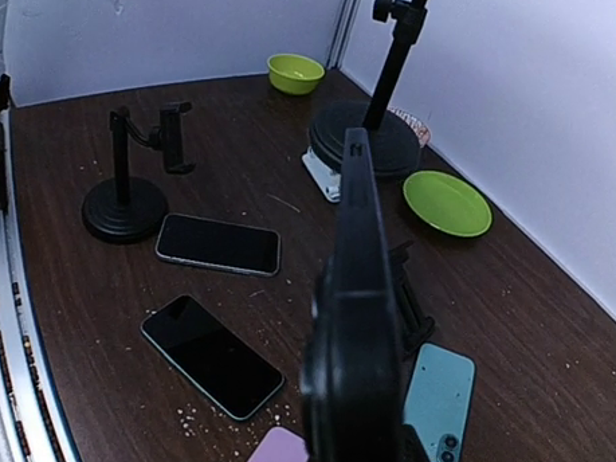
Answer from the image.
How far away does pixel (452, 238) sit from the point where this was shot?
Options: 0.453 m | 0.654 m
0.654 m
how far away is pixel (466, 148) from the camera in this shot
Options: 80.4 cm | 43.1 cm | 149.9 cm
80.4 cm
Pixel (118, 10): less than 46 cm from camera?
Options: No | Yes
No
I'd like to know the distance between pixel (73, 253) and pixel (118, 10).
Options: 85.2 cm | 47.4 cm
47.4 cm
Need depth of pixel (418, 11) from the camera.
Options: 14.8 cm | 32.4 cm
32.4 cm
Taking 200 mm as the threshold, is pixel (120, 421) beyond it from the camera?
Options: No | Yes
Yes
